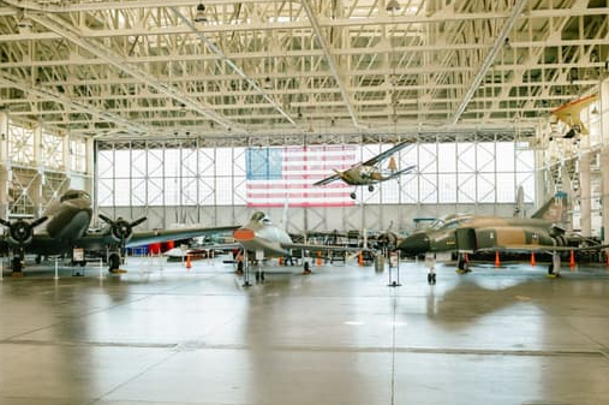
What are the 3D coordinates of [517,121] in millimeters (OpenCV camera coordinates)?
(15653, -5939, 43629)

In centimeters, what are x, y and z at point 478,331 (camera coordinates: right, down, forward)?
(333, 246, 1136)

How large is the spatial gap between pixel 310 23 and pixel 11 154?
3212cm

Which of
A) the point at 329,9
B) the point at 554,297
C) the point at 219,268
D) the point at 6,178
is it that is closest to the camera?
the point at 554,297

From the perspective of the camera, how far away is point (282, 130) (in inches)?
1812

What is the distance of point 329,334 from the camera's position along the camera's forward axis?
11.0 m

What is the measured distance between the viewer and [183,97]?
31.7 meters

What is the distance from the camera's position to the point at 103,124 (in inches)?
1931

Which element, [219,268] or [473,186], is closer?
[219,268]

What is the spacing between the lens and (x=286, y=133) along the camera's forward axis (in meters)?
47.8

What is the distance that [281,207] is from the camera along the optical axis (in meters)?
49.0

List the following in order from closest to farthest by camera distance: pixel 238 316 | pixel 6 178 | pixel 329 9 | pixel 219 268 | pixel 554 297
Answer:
pixel 238 316, pixel 554 297, pixel 329 9, pixel 219 268, pixel 6 178

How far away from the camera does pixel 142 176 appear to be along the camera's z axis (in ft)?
168

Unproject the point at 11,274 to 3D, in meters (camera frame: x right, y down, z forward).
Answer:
(-13.06, 3.21, 25.59)

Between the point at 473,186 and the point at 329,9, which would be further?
the point at 473,186

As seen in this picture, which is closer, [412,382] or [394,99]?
[412,382]

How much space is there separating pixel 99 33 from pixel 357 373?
1860cm

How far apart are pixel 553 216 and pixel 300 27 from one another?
14528mm

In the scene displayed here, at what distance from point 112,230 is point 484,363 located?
71.6 feet

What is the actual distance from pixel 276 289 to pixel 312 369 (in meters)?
11.4

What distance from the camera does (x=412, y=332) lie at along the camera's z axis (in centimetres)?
1122

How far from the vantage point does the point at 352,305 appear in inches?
595

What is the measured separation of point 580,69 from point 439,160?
16.0 metres
